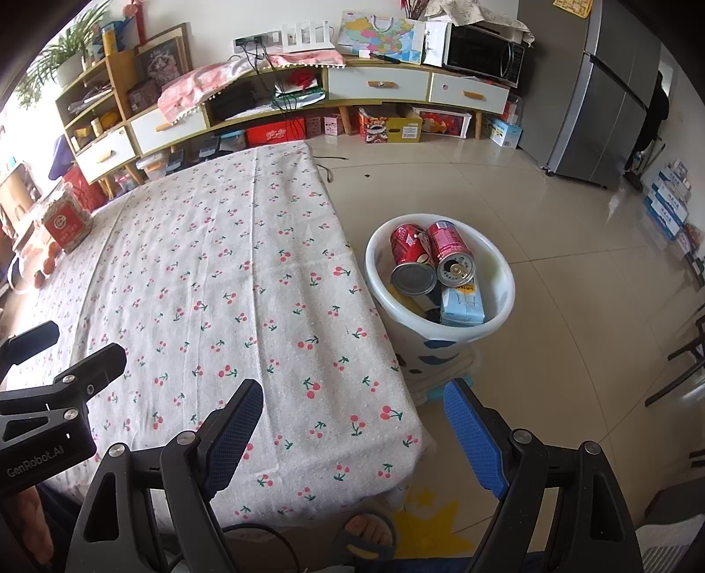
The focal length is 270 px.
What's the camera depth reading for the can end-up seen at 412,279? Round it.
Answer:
30cm.
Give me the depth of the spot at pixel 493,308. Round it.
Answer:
31cm.
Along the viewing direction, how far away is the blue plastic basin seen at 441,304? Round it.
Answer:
Not found.
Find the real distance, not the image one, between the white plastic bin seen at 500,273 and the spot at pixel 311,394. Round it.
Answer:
27cm.
